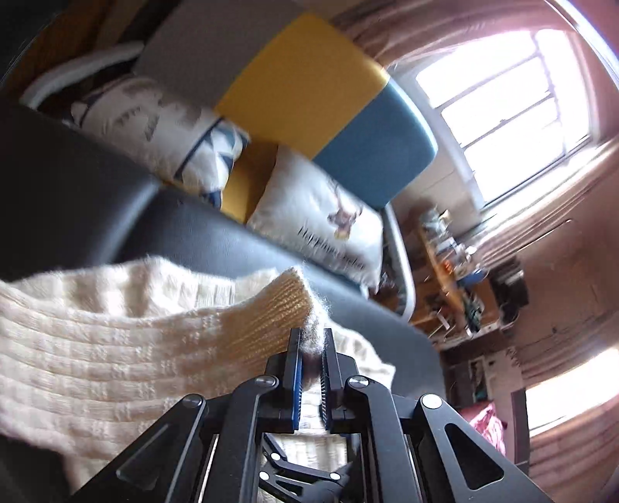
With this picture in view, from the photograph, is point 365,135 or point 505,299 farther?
point 505,299

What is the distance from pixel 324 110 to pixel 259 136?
23.0 cm

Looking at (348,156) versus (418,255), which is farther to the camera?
(418,255)

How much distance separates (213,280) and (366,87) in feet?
2.463

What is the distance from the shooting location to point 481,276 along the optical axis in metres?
1.632

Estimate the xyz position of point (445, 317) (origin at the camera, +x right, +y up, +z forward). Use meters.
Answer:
(0.876, -0.293, 1.334)

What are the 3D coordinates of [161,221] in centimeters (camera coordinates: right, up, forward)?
(-18.5, 6.3, 25.3)

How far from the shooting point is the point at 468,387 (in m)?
1.979

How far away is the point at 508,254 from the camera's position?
1309 millimetres

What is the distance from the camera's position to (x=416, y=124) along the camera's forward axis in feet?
2.262

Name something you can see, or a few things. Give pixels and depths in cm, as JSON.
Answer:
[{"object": "cluttered shelf", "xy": [457, 271], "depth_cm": 137.3}]

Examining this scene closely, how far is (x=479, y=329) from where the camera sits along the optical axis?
1.571 meters

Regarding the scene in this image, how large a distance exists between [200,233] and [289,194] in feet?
1.296

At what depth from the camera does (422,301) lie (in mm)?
1207

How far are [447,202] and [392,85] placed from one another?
0.894 m

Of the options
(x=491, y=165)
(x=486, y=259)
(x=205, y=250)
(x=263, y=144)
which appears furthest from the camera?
(x=486, y=259)

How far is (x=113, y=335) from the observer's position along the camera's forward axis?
0.145 m

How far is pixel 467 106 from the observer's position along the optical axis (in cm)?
80.1
